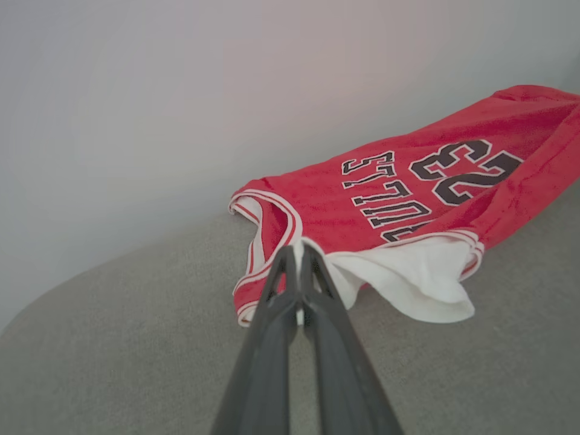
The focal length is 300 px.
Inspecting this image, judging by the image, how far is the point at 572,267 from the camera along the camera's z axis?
243 mm

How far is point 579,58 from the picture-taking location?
43.7 cm

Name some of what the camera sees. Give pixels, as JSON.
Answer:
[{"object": "garment", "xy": [336, 212]}]

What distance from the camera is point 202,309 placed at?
29.1cm

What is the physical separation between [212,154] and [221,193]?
0.217 feet

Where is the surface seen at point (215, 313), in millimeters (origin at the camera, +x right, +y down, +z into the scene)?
(-70, 91, 285)

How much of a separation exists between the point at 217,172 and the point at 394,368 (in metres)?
0.32

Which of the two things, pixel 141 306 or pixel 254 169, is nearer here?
pixel 141 306

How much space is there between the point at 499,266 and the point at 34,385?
0.44 meters

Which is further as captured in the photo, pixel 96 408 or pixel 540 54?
pixel 540 54

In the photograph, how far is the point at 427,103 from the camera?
43.2 cm

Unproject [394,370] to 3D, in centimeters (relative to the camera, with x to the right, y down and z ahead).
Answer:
(7.9, 11.6, 22.3)

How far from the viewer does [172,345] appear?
27.2 cm

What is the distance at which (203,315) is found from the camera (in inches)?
11.25

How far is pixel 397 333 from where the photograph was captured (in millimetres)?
238

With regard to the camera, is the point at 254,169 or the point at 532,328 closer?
the point at 532,328

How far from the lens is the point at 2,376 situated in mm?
291

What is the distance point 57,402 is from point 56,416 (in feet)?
0.04
